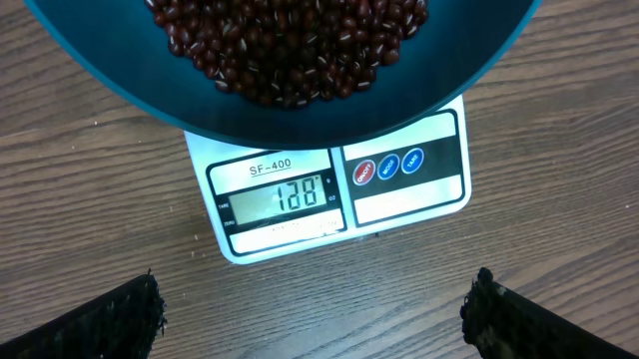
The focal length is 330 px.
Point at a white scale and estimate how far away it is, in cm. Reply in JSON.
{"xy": [294, 200], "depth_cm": 18.4}
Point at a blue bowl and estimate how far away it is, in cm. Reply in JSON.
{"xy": [105, 30], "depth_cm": 10.9}
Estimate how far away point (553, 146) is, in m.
0.211
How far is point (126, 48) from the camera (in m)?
0.113
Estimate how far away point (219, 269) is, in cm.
20.2
